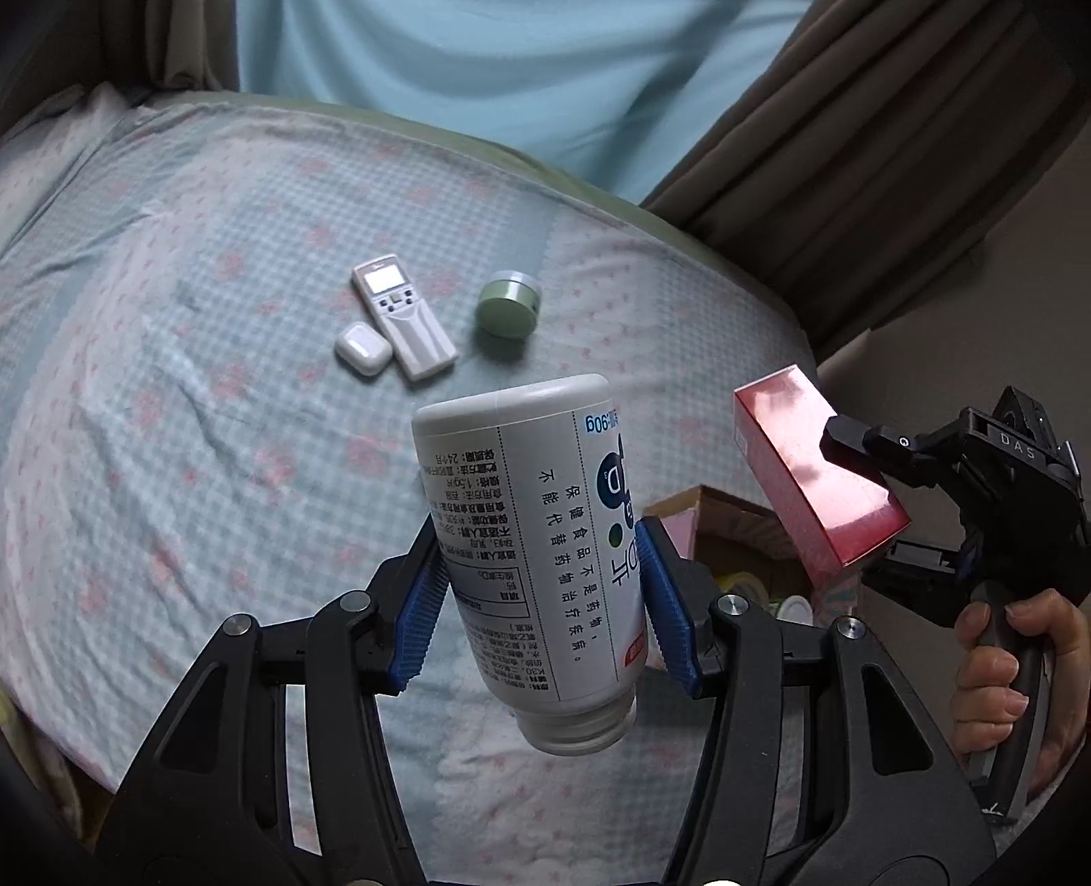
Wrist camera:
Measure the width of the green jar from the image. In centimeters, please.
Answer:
6.5
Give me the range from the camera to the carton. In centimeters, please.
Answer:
15.6
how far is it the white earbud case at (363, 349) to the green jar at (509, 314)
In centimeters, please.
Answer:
15.5
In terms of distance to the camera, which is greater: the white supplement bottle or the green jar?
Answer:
green jar
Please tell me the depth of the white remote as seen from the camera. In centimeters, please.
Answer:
41.0
